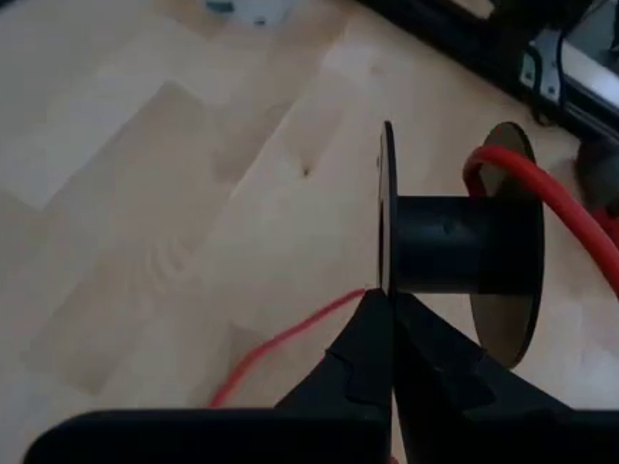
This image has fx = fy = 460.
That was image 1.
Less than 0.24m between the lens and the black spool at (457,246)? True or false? True.
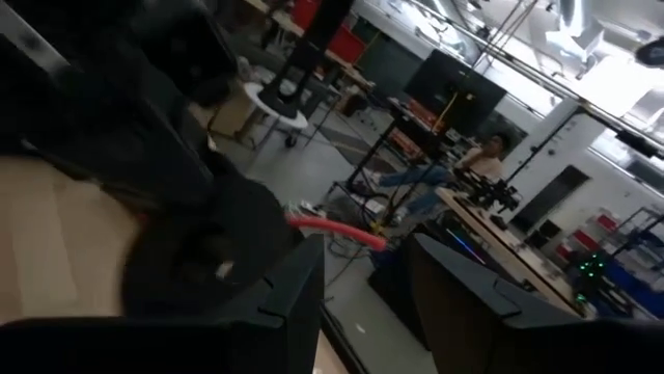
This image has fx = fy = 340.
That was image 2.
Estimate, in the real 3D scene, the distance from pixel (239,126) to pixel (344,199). Straight line: 1.110m.
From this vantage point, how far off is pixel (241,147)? Maybe 2.631m.
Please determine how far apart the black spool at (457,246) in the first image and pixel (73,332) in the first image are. Just about 0.221m.
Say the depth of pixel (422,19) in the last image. Roughly 5.096m.
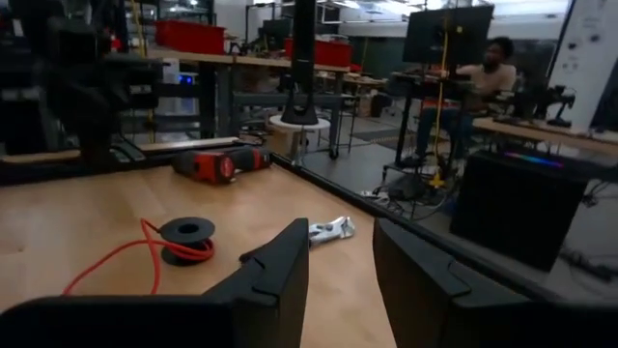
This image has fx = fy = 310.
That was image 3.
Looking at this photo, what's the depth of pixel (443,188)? The depth is 2.523m.
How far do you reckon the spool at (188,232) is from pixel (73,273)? Close to 0.132m.
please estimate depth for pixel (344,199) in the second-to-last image I'd estimate 3.088m.
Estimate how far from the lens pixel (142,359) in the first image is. 0.259m.
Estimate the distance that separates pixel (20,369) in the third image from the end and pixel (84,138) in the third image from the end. Close to 0.149m.
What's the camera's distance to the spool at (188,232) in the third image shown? Its depth is about 0.417m.
